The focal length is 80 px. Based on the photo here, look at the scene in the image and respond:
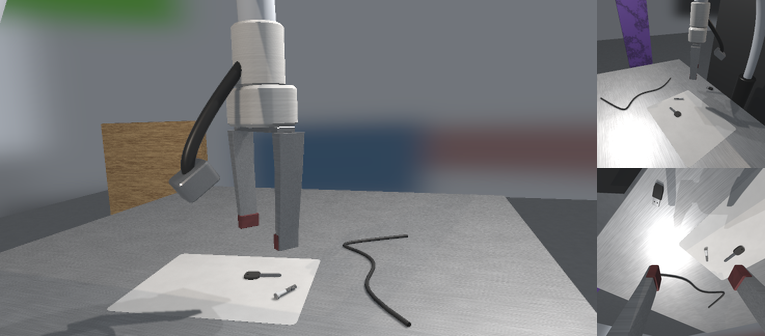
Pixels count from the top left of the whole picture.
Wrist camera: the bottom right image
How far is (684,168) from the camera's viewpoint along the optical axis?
0.422 feet

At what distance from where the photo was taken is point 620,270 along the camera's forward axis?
253 mm

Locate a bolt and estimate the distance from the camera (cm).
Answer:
[706, 254], 21.3 cm

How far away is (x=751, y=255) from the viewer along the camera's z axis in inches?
8.87

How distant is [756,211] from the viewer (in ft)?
0.537

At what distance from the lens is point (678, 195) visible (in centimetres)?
14.8

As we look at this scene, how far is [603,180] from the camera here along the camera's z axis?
20.28 inches

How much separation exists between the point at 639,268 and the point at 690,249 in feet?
0.546

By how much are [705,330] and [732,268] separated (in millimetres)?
680

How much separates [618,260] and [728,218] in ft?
0.972

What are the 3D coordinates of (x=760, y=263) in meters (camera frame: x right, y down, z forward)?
(0.236, 0.034, 0.243)

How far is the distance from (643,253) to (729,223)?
0.218m

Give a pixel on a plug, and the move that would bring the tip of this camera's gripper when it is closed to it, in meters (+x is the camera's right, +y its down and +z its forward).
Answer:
(657, 194), offset (-0.058, -0.124, 0.039)

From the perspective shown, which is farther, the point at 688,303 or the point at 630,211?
the point at 688,303

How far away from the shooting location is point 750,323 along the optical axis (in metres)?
0.546

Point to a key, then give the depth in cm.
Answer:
(736, 252), 21.5 cm

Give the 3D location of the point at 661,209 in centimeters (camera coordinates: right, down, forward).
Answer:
(-3.9, -8.4, 16.0)

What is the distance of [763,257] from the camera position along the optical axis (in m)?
0.229
